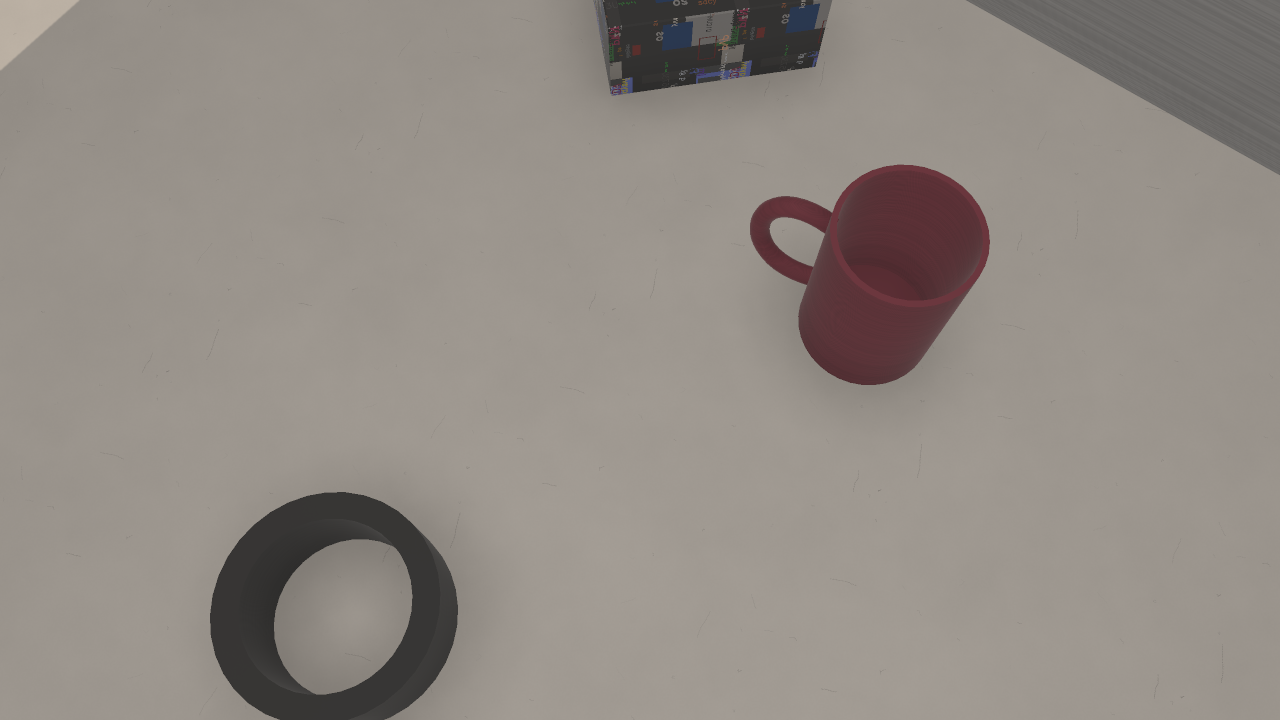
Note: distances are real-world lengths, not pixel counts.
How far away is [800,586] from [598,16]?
0.340m

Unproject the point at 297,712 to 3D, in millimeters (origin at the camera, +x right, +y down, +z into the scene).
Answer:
(-145, 149, 451)

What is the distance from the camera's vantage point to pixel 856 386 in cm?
55.2

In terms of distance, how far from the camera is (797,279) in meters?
0.546

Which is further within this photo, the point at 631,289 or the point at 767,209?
the point at 631,289

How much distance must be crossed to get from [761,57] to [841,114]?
56 mm

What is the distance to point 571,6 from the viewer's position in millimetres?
637

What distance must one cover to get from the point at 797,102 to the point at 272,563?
1.234ft

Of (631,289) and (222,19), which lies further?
(222,19)

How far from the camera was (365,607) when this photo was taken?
513 mm

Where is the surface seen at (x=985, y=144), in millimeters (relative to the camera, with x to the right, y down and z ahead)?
(196, -122, 603)

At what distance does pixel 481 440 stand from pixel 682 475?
10.4 centimetres

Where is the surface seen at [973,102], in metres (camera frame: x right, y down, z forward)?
(0.192, -0.148, 0.613)

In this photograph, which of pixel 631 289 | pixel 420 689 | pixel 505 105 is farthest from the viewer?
pixel 505 105

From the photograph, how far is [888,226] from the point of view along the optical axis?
1.739ft

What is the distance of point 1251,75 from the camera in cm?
86.9

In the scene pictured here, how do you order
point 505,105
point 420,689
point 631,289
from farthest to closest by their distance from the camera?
1. point 505,105
2. point 631,289
3. point 420,689

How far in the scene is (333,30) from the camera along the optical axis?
63.1 centimetres

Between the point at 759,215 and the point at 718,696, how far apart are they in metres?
0.228

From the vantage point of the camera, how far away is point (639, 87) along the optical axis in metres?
0.611

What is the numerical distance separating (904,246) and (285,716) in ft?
1.198

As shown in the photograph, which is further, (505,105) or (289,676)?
(505,105)

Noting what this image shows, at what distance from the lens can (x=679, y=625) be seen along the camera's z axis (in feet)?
1.673
